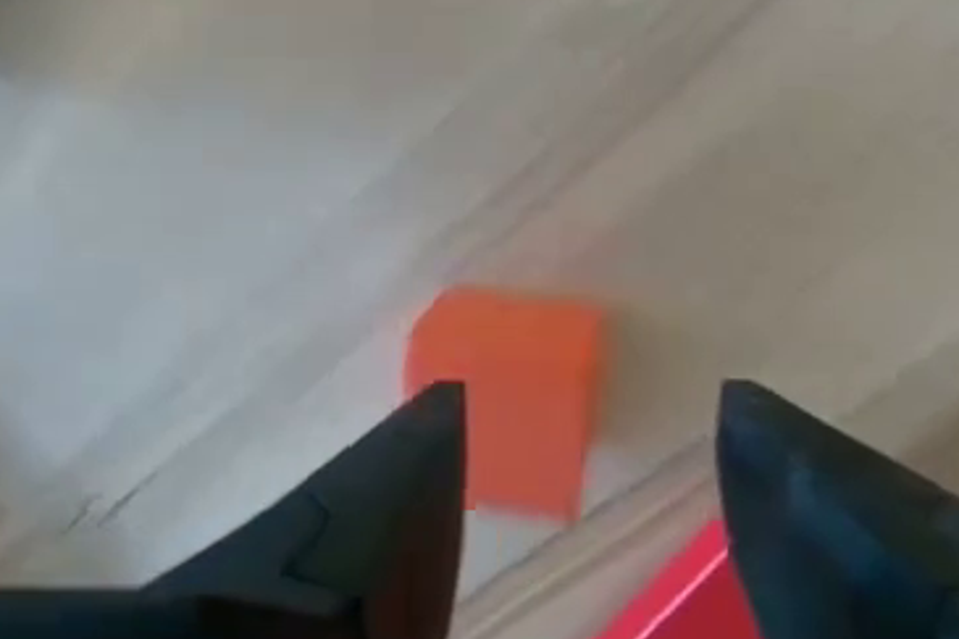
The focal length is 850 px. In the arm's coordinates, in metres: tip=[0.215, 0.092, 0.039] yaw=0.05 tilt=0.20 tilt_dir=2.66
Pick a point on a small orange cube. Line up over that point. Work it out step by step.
Small orange cube: at (505, 401)
Spot straight below the gripper: (629, 305)
Error right in the image ≈ -0.021 m
Error up in the image ≈ -0.014 m
Image right, in the arm's axes = (cos(yaw), sin(yaw)) = (cos(0.05), sin(0.05)) = (0.999, 0.050)
Image up, in the arm's axes = (-sin(yaw), cos(yaw)) = (-0.050, 0.999)
Move = error right × image right + error up × image up = -0.021 × (0.999, 0.050) + (-0.014) × (-0.050, 0.999) = (-0.020, -0.015) m
Goal = tip + move = (0.215, 0.092) + (-0.020, -0.015) = (0.195, 0.077) m
Distance to move = √((-0.020)² + (-0.015)²) = 0.025 m
Lined up before the move (within 0.02 m)? 0.025 ≥ 0.02, so no
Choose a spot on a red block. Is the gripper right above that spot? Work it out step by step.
Red block: at (663, 637)
Spot straight below the gripper: (629, 305)
Error right in the image ≈ 0.009 m
Error up in the image ≈ -0.067 m
Image right, in the arm's axes = (cos(yaw), sin(yaw)) = (cos(0.05), sin(0.05)) = (0.999, 0.050)
Image up, in the arm's axes = (-sin(yaw), cos(yaw)) = (-0.050, 0.999)
Move = error right × image right + error up × image up = 0.009 × (0.999, 0.050) + (-0.067) × (-0.050, 0.999) = (0.012, -0.066) m
Goal = tip + move = (0.215, 0.092) + (0.012, -0.066) = (0.227, 0.026) m
Distance to move = √(0.012² + (-0.066)²) = 0.067 m
Lined up (within 0.02 m)? 0.067 ≥ 0.02, so no
